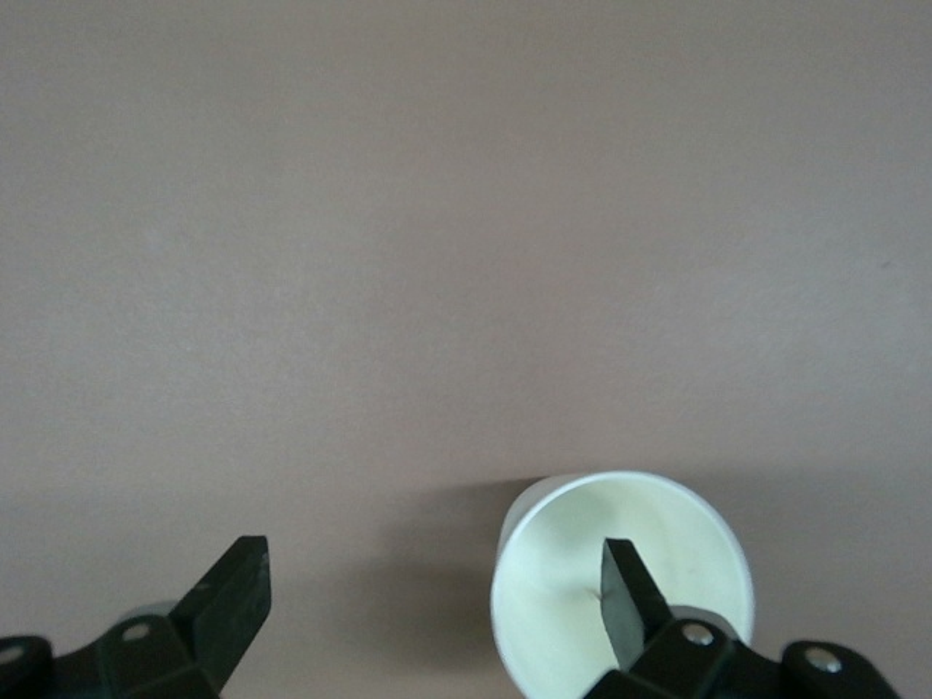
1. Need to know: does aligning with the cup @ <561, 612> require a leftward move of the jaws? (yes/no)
no
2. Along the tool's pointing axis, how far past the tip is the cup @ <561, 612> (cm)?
7.2 centimetres
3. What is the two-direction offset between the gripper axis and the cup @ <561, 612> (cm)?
4.9 centimetres right, then 5.4 centimetres down
